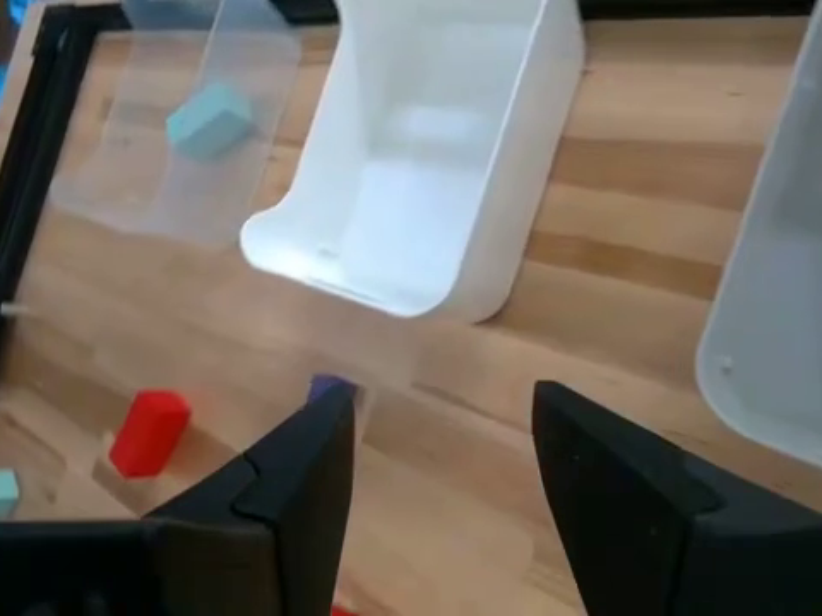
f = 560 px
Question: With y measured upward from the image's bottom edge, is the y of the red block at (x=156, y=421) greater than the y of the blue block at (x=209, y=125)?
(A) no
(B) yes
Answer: (A)

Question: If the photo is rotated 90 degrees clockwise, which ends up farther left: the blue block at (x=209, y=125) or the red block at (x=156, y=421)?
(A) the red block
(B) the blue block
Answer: (A)

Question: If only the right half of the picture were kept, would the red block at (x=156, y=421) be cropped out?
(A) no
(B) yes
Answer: (B)

